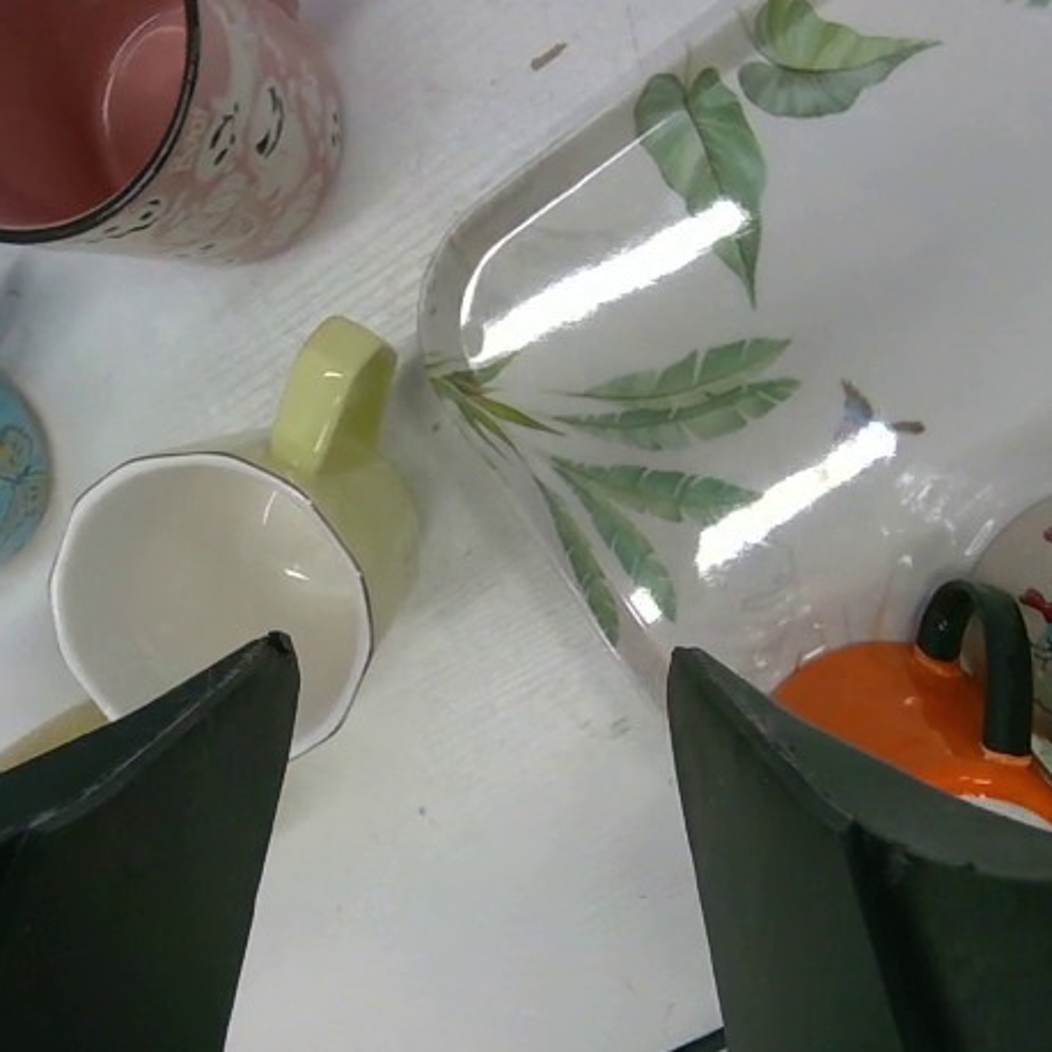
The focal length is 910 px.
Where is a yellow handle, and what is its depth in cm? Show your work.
Pixel: (335, 402)
Opposite edges: (314, 473), (360, 327)
Apparent size = √((360 − 314)² + (473 − 327)²) = 153 px
Physical size ≈ 3.8 cm
Distance from the camera = focal length × physical size / apparent size = 910 × 3.8 / 153 = 22.6 cm
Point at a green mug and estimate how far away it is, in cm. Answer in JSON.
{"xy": [202, 548], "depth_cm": 24.1}
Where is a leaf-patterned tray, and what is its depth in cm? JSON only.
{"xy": [881, 273], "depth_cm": 28.4}
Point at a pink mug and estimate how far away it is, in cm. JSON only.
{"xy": [140, 127], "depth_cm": 29.1}
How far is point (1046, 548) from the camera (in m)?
0.277
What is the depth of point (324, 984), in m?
0.386
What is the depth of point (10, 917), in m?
0.067
